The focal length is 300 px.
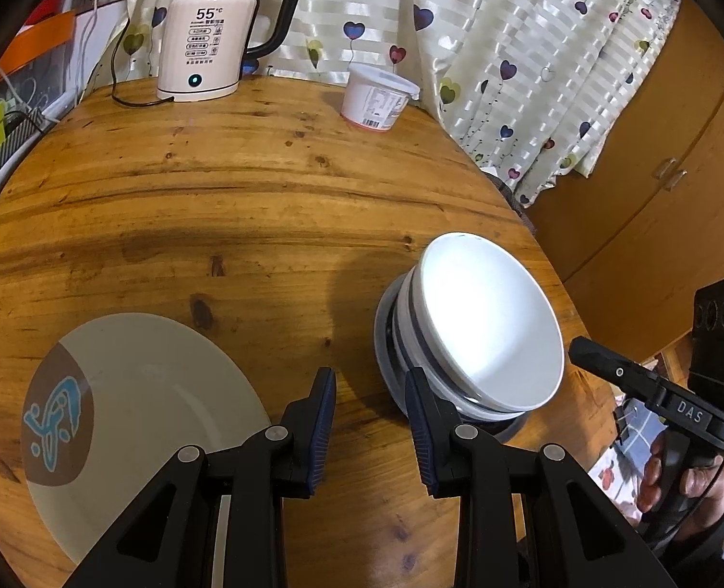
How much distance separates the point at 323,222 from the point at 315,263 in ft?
0.16

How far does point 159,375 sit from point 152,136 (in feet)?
0.99

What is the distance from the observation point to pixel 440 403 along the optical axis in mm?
92

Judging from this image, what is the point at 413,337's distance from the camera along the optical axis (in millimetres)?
137

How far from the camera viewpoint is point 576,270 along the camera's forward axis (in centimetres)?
84.0

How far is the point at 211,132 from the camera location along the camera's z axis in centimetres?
28.2

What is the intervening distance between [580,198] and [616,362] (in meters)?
0.96

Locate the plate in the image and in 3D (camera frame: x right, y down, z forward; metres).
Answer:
(144, 412), at (-0.116, 0.062, 0.116)

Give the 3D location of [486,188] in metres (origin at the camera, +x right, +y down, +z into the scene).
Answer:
(0.205, -0.177, 0.439)

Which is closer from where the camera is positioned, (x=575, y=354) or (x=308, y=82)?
(x=575, y=354)

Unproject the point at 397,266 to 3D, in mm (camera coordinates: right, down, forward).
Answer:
(31, -24, 254)

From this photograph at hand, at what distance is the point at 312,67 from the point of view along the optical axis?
487mm

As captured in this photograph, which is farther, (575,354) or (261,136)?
(261,136)

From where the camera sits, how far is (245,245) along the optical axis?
21.1cm

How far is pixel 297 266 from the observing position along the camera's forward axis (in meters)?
0.22

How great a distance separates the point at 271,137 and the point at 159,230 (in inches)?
7.52

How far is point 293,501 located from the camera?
0.420 feet
